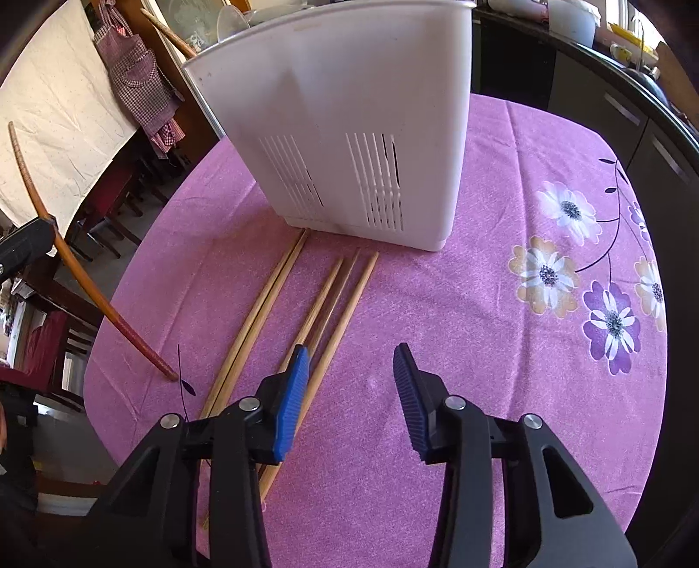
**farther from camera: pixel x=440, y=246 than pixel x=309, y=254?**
No.

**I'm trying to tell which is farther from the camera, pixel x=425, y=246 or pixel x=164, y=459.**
Pixel x=425, y=246.

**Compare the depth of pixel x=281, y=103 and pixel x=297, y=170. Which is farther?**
Pixel x=297, y=170.

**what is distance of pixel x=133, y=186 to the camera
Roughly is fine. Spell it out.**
One hundred twenty-nine centimetres.

